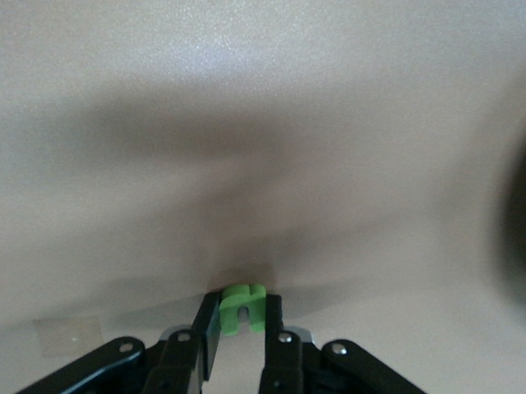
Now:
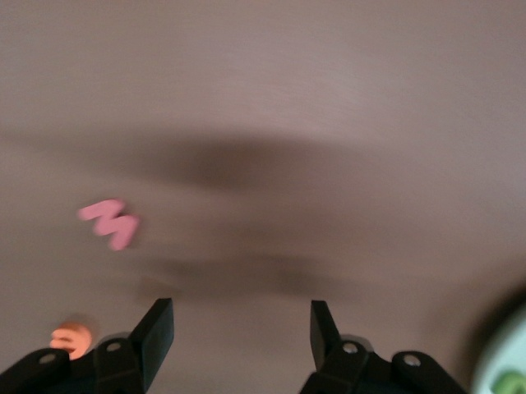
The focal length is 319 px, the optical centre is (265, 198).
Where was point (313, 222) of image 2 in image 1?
[228, 144]
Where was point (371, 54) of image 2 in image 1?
out of view
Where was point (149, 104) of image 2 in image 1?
out of view
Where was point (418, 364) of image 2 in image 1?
on the gripper
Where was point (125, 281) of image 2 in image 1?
[19, 338]
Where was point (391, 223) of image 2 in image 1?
[341, 98]
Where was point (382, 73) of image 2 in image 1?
out of view
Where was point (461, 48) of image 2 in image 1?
out of view
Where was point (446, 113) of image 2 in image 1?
out of view
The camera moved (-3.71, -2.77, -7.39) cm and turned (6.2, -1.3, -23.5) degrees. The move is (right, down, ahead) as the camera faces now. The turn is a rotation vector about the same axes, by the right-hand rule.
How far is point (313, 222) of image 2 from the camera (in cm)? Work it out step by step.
Match in image 1: (228, 144)
Lens distortion: small
Without the rotation = (228, 144) rotated by (-6.2, 1.3, 23.5) degrees = (253, 170)
Parallax in x = 253 - 313 = -60 px
Pixels from centre = 253 - 265 = -12 px
Depth = (focal length * move right - pixels from centre * move ahead) / parallax = (319 * (-3.71) - (-12) * (-7.39)) / (-60) = (-1183.49 - 88.68) / (-60) = -1272.17 / (-60) = 21.2 cm
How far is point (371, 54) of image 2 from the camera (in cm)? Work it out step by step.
Match in image 1: out of view, so can't triangulate
Depth ~ 18.6 cm
